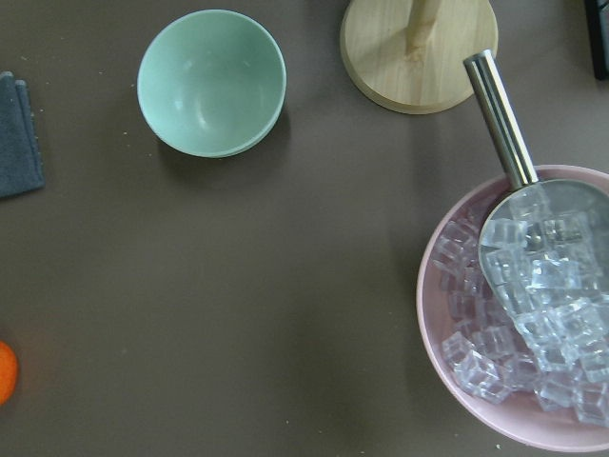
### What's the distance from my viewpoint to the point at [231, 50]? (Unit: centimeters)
40.7

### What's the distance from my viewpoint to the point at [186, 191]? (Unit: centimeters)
43.1

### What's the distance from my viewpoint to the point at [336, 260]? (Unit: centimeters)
41.0

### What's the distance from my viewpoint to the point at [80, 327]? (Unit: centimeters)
42.9

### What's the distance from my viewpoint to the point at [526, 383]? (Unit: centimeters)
33.2

